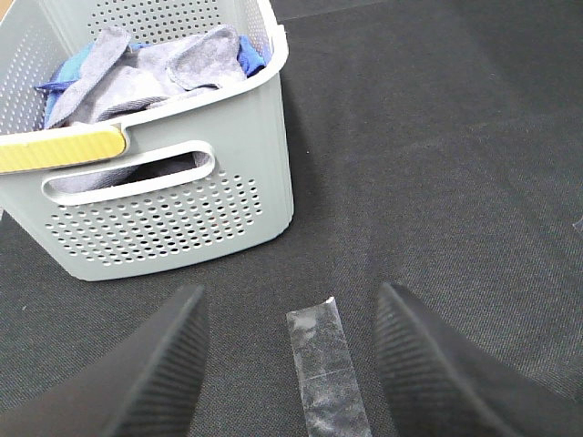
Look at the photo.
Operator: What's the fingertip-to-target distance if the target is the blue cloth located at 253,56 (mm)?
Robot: About 447 millimeters
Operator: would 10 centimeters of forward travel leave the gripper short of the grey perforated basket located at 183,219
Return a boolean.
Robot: True
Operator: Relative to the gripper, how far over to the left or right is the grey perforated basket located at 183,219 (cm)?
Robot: Left by 9 centimeters
